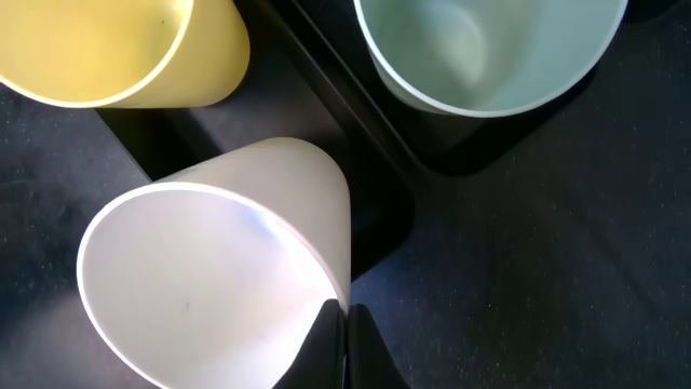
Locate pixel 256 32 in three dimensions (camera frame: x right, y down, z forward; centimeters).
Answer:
(-4.3, -8.2, 17.5)

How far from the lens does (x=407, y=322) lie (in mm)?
198

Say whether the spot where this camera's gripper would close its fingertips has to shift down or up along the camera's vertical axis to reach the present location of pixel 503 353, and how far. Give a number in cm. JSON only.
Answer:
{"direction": "down", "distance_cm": 5.4}

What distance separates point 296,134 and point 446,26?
0.092 metres

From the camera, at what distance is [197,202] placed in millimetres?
126

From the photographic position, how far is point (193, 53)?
10.5cm

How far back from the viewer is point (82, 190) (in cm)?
19.2

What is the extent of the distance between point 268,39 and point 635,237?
217 millimetres

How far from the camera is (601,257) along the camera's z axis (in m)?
0.188

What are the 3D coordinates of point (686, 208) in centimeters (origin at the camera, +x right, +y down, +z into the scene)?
(17.8, 0.5, 18.3)

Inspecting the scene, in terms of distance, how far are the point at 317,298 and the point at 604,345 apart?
0.566ft

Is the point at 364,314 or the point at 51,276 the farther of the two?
the point at 51,276

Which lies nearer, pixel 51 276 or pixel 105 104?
pixel 105 104

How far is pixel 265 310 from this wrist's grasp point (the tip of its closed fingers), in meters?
0.047

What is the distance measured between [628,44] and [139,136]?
0.249 m

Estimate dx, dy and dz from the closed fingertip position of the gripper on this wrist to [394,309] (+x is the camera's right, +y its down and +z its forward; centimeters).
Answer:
(2.8, 2.8, 9.9)

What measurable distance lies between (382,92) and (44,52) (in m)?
0.132

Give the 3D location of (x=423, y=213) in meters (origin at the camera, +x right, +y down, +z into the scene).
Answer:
(0.042, 0.008, 0.187)

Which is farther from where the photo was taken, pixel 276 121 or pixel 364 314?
pixel 276 121

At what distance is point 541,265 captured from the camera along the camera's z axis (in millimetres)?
189

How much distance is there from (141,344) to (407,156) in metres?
0.138

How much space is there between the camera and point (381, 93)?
0.584 feet

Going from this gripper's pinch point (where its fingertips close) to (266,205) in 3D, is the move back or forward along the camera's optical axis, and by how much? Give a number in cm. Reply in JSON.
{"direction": "back", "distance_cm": 1.9}

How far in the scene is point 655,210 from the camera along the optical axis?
0.184m

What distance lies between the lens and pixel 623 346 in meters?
0.196
